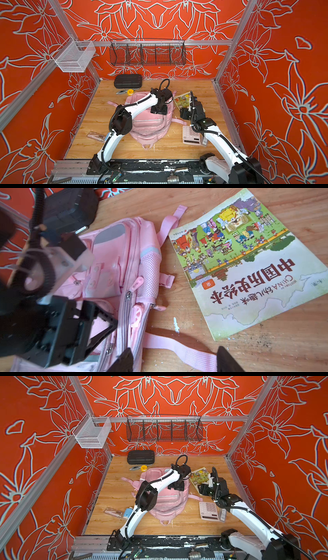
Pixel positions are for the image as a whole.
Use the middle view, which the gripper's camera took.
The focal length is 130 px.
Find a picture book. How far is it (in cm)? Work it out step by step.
Pixel: (254, 264)
Edges: (225, 200), (279, 314)
Size in pixels = sqrt((279 - 225)**2 + (314 - 200)**2) = 126 px
True size ~ 23.4 cm
Depth = focal length * true size / size in pixels = 130 * 23.4 / 126 = 24.1 cm
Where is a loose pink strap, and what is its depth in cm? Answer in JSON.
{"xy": [180, 351], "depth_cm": 22.3}
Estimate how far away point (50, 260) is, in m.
0.15
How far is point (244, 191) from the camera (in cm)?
27.4
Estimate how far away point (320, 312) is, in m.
0.18
